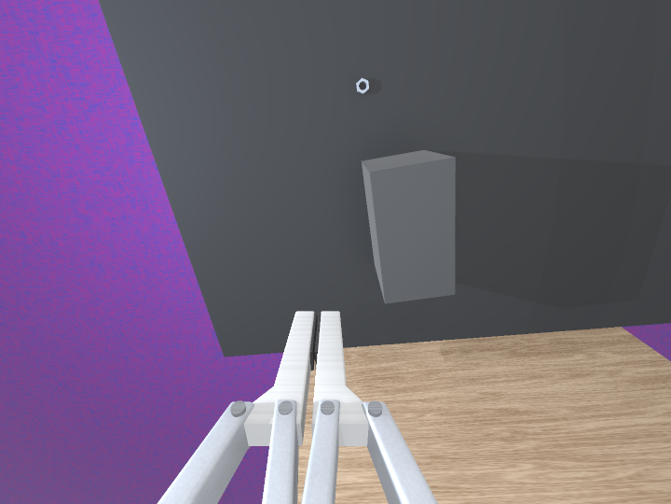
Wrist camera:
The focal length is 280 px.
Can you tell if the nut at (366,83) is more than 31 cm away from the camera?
No.
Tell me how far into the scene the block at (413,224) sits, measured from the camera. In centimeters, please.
I'd say 19.9 cm.
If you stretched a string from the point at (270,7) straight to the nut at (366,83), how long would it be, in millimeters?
~90 mm
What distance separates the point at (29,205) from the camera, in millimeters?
1049 mm.
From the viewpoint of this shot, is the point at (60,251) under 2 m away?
Yes.
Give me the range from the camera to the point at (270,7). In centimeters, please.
21.0 cm from the camera.
